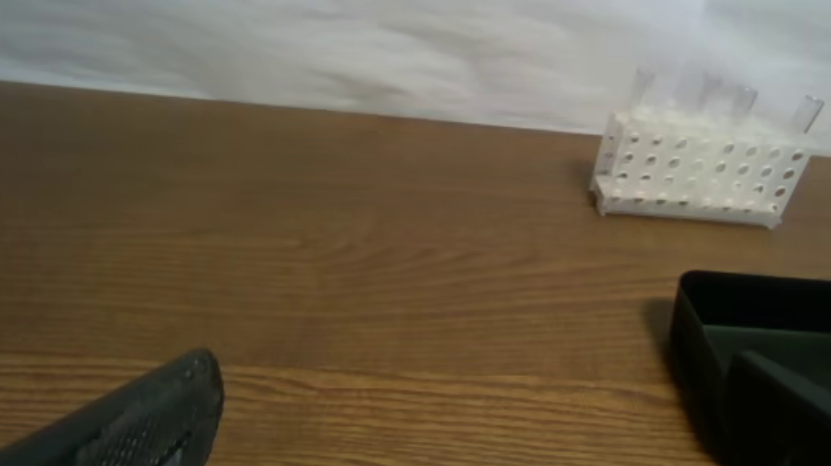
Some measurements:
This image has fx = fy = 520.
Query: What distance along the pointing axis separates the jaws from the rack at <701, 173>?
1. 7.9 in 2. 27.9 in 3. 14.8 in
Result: 3. 14.8 in
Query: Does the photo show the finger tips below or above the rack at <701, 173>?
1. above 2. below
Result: 2. below
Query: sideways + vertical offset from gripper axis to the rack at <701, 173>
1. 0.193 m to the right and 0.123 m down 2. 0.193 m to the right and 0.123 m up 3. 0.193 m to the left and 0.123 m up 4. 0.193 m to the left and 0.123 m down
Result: 1. 0.193 m to the right and 0.123 m down
